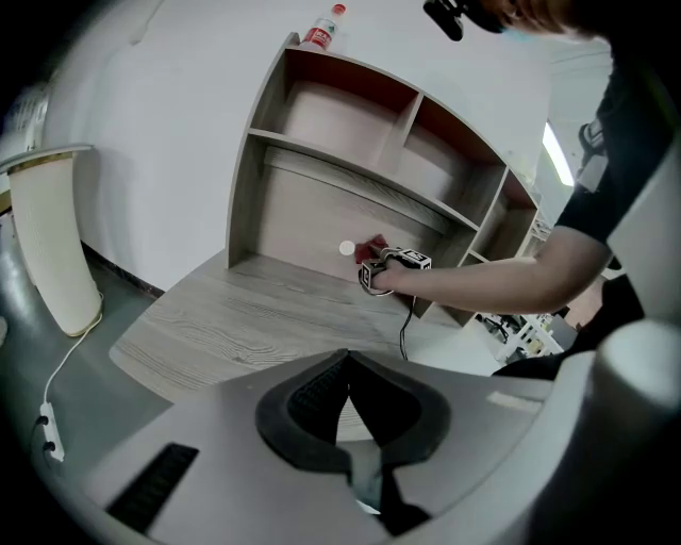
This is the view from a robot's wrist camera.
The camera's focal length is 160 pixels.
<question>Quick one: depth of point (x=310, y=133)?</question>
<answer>about 34.9 cm</answer>
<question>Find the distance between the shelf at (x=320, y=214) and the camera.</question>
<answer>about 45.9 cm</answer>
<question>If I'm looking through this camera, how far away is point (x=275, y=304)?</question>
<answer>about 34.5 cm</answer>
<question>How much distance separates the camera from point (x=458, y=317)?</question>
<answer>about 60.4 cm</answer>
